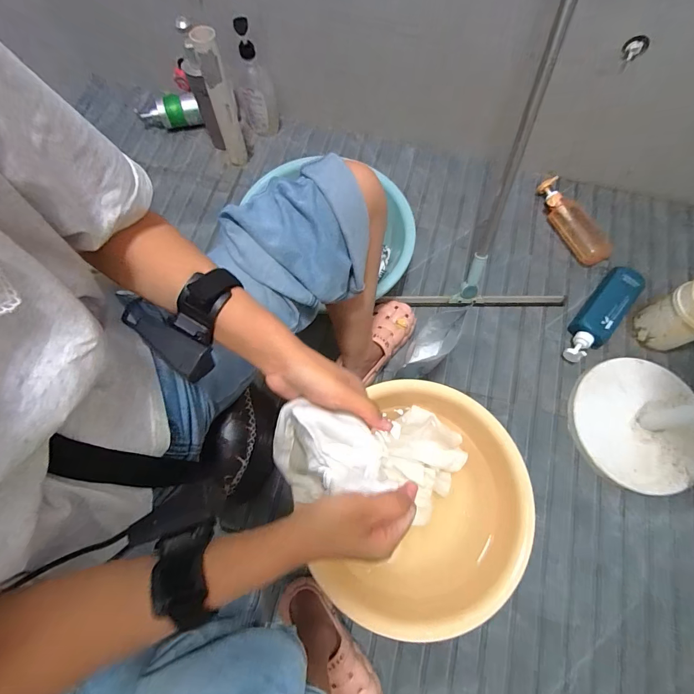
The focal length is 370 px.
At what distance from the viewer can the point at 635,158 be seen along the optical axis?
920mm

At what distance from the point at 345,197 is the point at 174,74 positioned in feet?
2.913

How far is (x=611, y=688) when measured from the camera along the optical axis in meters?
0.642

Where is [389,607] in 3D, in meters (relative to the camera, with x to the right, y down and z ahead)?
(0.054, 0.329, 0.466)

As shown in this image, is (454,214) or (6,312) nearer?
(6,312)

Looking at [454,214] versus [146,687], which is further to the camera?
[454,214]

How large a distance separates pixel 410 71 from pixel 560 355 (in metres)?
0.738

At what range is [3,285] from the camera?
219 mm

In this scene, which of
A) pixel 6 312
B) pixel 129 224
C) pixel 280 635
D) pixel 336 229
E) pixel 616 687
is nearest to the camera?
pixel 6 312

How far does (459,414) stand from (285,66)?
0.937m

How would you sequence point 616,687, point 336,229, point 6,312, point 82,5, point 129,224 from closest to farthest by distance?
point 6,312, point 129,224, point 336,229, point 616,687, point 82,5

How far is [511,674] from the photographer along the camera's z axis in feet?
2.172

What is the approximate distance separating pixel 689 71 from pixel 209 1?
3.292 ft

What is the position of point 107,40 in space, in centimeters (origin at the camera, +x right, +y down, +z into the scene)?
(-62.0, -79.6, 95.4)

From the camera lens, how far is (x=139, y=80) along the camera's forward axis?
103.4 centimetres

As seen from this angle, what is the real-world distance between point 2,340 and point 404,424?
494 mm

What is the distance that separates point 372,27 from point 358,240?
2.090ft

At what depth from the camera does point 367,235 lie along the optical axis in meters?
0.490

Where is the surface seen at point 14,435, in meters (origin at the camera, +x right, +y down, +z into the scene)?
(-0.217, 0.058, 0.240)

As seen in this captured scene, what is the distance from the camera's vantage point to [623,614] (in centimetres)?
68.4

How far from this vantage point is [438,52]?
2.530 ft

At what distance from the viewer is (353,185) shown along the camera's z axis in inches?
18.17

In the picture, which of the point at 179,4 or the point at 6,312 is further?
the point at 179,4
